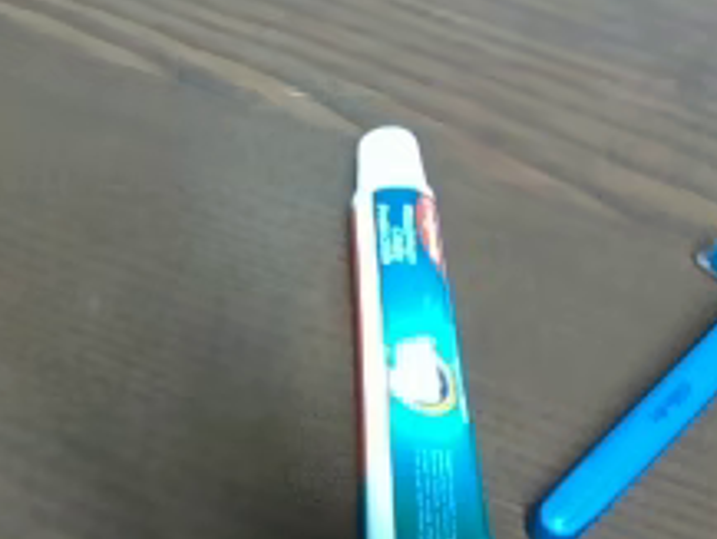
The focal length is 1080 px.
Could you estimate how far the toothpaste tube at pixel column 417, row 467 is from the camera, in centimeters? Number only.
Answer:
23.4
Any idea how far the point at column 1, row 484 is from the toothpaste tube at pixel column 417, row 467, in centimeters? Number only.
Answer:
8.9
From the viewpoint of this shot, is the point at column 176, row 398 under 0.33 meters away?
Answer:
Yes
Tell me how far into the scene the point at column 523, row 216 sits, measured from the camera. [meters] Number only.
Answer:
0.310
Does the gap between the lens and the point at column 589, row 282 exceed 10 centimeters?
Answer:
Yes
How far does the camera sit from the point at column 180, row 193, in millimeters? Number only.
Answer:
286
